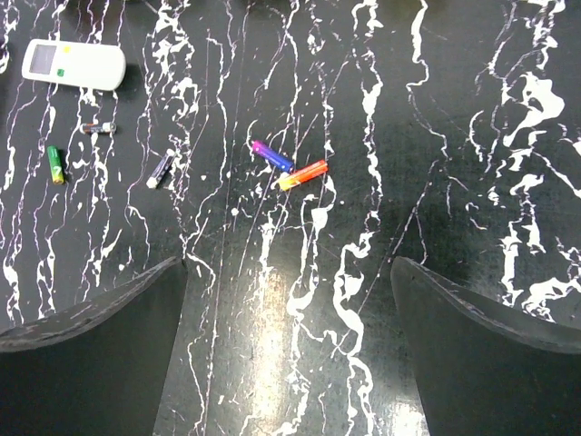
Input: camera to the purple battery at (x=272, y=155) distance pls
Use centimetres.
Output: 31.3 centimetres
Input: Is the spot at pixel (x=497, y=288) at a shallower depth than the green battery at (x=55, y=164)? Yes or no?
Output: yes
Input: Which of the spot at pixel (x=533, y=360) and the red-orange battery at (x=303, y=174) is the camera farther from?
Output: the red-orange battery at (x=303, y=174)
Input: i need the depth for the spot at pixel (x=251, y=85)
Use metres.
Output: 0.339 metres
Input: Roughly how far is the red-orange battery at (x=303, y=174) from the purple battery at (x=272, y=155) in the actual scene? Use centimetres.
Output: 3.4 centimetres
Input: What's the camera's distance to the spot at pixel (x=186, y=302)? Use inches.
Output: 13.0 inches
